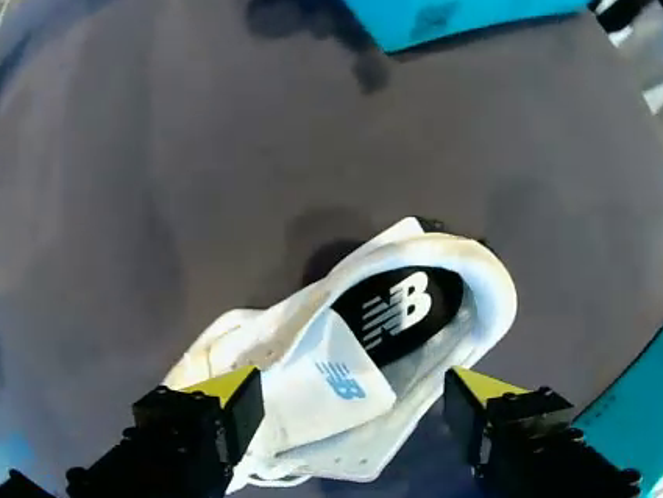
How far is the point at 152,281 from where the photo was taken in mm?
248

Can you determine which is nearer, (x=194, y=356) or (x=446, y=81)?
(x=194, y=356)

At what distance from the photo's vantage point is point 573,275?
0.801 ft

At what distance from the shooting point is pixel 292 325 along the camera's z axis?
0.155 metres

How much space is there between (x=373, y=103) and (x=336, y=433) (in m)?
0.239

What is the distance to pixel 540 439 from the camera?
5.9cm

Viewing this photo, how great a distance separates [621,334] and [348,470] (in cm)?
32.3

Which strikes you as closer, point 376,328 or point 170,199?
point 376,328

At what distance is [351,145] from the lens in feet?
0.817

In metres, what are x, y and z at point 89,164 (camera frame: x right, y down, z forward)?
(-0.241, -0.082, 0.252)

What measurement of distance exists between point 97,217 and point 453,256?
0.298m

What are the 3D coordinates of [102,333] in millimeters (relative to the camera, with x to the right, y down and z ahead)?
(-217, 78, 247)

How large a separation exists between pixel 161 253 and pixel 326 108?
18.1 centimetres

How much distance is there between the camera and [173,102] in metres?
0.253

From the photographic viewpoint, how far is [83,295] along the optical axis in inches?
9.76

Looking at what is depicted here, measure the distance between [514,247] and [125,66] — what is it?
417 mm

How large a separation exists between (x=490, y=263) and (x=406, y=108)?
0.169 m

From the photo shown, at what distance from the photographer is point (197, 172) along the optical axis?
0.821 feet

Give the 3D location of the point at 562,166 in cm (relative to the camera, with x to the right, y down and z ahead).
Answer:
(21.6, -7.9, 24.7)

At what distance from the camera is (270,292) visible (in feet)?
0.810
